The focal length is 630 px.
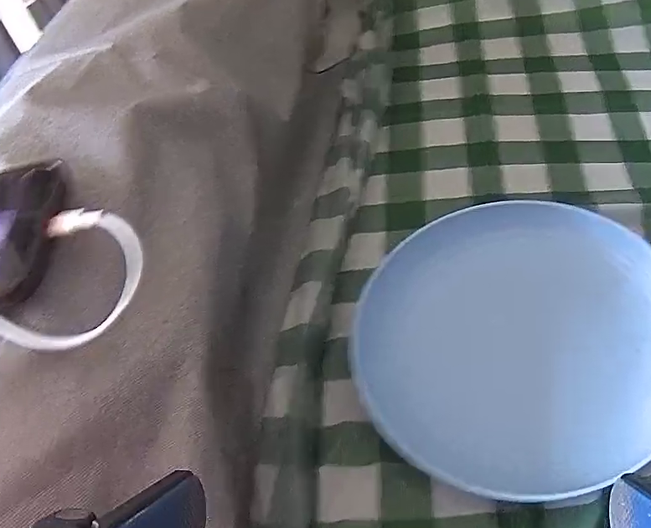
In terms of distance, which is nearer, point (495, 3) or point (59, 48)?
point (59, 48)

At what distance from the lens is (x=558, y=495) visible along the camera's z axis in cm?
26.2

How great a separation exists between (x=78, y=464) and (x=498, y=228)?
28.2 cm

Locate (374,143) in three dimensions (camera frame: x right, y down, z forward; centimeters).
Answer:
(3.6, -9.3, 47.3)

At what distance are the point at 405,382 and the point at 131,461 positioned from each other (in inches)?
6.20

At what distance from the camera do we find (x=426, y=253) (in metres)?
0.384

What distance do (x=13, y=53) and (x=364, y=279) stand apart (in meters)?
0.680

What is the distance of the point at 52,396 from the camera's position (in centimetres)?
23.7

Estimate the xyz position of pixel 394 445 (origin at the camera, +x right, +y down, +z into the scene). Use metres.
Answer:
(0.033, 0.090, 0.299)

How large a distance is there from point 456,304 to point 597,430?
11.5 centimetres

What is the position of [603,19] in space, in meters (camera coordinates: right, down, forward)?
(0.254, -0.240, 0.519)

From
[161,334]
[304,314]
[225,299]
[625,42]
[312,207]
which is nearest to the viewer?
[161,334]

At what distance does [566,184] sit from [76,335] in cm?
34.1

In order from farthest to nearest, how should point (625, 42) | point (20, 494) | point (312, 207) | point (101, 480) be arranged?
point (625, 42) → point (312, 207) → point (101, 480) → point (20, 494)

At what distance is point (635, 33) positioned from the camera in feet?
1.656

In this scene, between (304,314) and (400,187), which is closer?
(304,314)

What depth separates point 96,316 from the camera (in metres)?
0.254

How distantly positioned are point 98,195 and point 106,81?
0.089 m

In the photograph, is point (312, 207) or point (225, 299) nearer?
point (225, 299)

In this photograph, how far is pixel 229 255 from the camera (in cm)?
34.2

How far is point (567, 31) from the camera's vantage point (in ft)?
1.743

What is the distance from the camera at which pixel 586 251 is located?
1.194 ft

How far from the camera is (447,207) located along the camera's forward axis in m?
0.432
